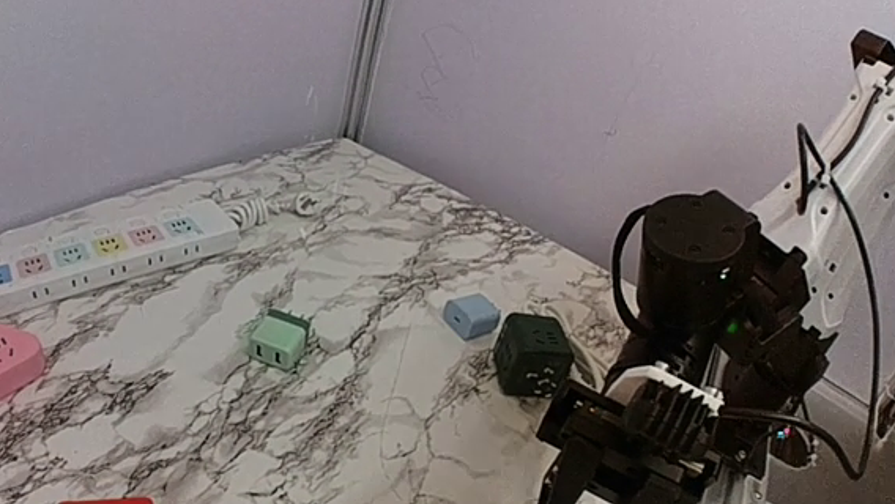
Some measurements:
Question: How wide does the dark green cube measure, in millimeters? No need to be exact.
Answer: 72 millimetres

Question: What's the z-distance of the dark green cube from the camera, in millimeters? No need to be exact.
Answer: 459 millimetres

Question: Guess how far the long white power strip is from the lens. Use millimeters. No need to be exact.
Answer: 435 millimetres

